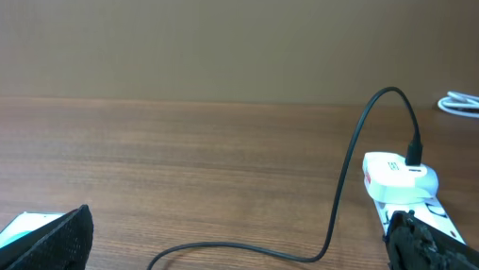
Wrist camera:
Is the fingertip distance to the phone at [28, 221] shorter than 0.82 metres? yes
